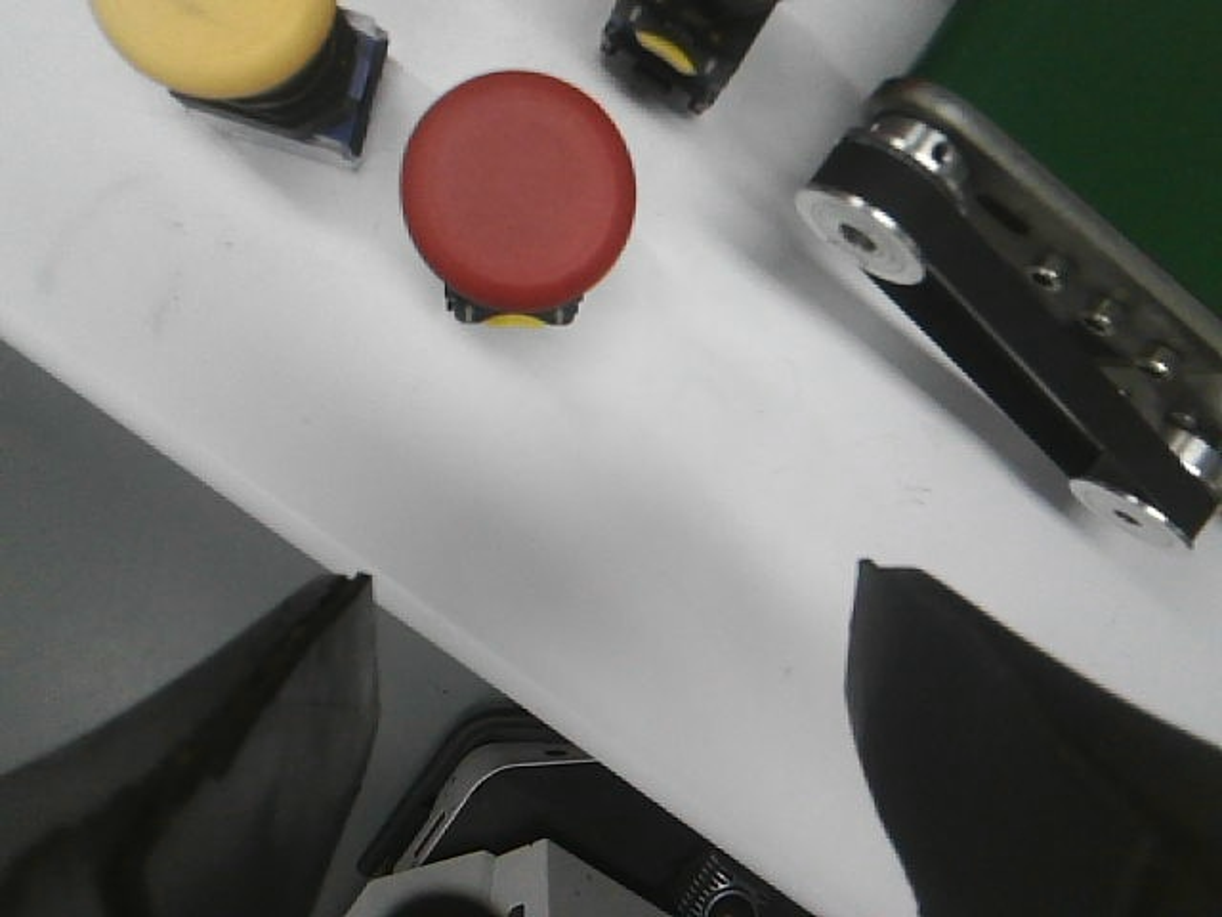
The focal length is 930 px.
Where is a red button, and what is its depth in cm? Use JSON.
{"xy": [520, 182], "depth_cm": 15.0}
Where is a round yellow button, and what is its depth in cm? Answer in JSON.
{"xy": [210, 48], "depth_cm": 14.5}
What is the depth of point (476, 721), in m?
0.97
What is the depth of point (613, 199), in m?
0.15
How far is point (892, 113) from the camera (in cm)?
16.7
